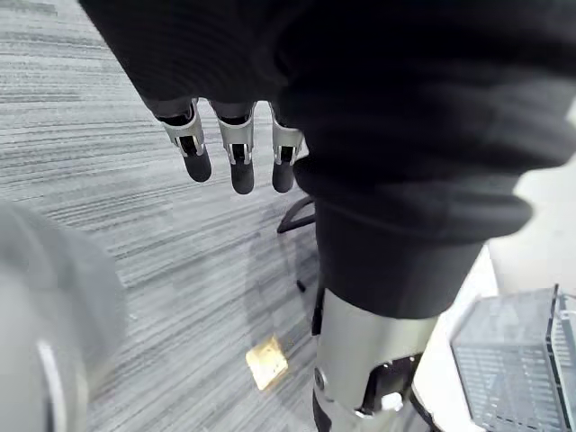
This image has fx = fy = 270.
**Estimate the camera's range to pixel column 439, row 199.**
45 millimeters

**Give me the depth of pixel column 483, row 335.**
633 millimeters

**Of pixel column 157, row 91 and pixel column 481, row 405, which one is farther from the camera?**
pixel column 481, row 405

